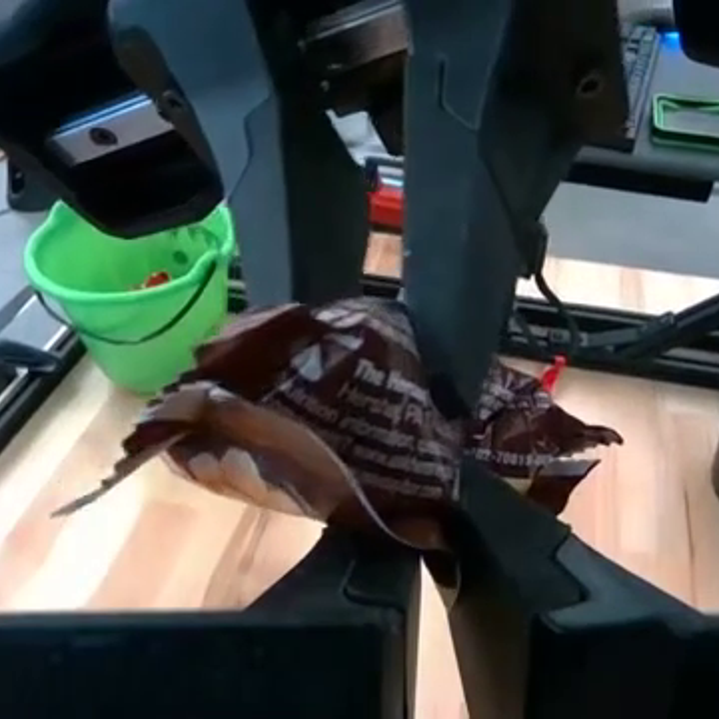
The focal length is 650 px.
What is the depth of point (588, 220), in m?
2.42
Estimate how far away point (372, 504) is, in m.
0.08
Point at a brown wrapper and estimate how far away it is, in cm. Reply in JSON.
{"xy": [268, 402], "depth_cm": 8.0}
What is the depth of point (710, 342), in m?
0.60
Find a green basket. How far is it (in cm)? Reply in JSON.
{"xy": [138, 326], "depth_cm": 49.2}
